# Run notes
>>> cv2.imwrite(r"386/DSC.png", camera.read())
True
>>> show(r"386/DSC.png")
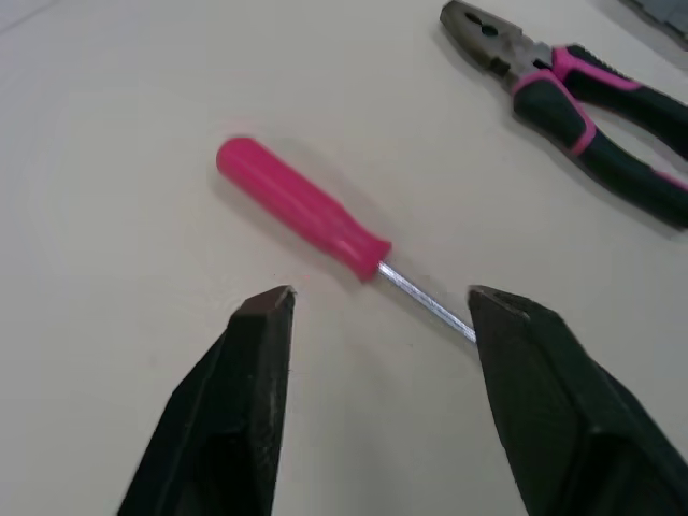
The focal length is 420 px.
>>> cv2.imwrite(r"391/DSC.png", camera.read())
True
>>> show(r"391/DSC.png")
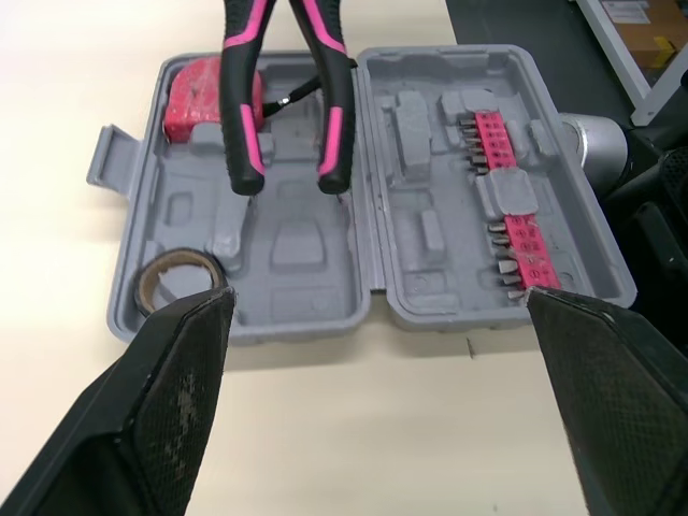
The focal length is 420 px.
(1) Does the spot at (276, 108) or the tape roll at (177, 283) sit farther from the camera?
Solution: The spot at (276, 108)
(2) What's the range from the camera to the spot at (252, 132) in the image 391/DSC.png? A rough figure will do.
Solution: About 6 inches
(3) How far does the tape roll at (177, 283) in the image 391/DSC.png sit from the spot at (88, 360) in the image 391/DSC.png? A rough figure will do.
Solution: About 2 inches
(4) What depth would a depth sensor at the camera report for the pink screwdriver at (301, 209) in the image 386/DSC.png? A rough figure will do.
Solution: About 7 inches
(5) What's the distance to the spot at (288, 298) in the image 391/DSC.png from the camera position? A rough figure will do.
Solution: About 8 inches
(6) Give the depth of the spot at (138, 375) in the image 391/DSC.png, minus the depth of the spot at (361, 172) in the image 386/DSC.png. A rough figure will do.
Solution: -6 inches
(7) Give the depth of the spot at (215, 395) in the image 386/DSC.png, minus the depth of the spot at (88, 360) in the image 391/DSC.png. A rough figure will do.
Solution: -6 inches
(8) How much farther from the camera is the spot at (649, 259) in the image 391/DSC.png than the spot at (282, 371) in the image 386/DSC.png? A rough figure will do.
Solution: 7 inches
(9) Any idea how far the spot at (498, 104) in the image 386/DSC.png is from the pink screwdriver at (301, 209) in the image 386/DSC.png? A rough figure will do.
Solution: About 5 inches
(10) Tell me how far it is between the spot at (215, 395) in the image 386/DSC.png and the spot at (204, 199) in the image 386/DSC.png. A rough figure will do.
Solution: About 6 inches
